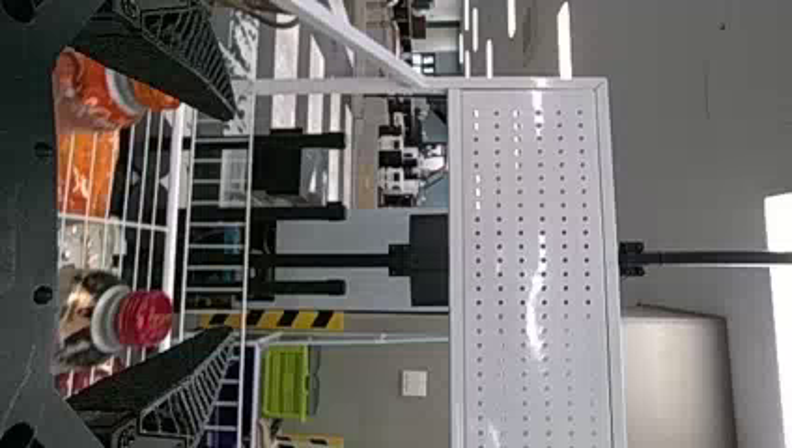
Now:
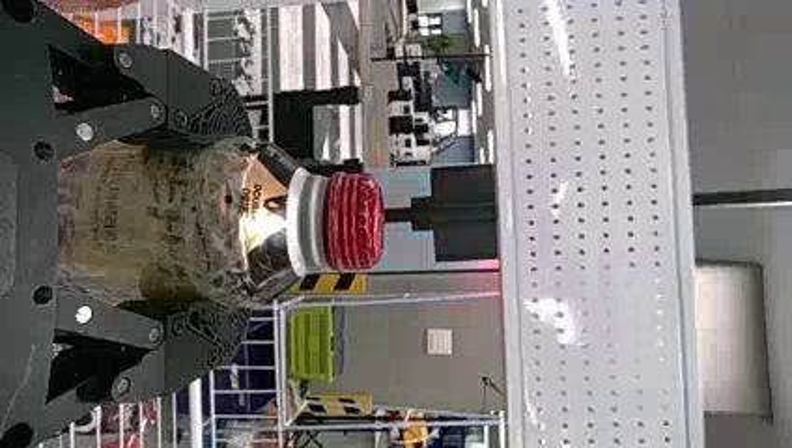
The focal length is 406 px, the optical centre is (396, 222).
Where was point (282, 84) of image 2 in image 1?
[274, 121]
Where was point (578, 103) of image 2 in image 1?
[522, 199]
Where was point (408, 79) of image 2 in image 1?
[398, 115]
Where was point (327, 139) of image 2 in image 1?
[315, 174]
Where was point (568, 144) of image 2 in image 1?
[513, 234]
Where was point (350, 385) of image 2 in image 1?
[323, 425]
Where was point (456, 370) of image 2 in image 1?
[428, 419]
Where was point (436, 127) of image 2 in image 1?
[424, 162]
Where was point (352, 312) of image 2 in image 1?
[327, 351]
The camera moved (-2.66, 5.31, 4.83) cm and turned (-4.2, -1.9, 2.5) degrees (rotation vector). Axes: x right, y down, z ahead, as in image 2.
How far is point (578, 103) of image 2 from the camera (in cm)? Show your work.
Same point in image 1: (522, 199)
Lens distortion: small
With the camera's turn undone = (522, 199) rotated by (4.2, 1.9, -2.5) degrees = (536, 163)
Parallax in y = 163 - 103 = 60 px
Pixels from centre = 163 - 222 = -59 px
Depth = (focal length × move down - pixels from centre × move ahead) / parallax = (406 × 5.31 - (-59) × 4.83) / 60 = (2155.86 - (-284.97)) / 60 = 2440.83 / 60 = 40.7 cm
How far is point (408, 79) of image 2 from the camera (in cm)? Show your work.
Same point in image 1: (398, 115)
Lens distortion: small
With the camera's turn undone = (398, 115) rotated by (4.2, 1.9, -2.5) degrees = (406, 82)
Parallax in y = 82 - 79 = 3 px, too small to triangulate
Estimated depth ≈ 881.3 cm
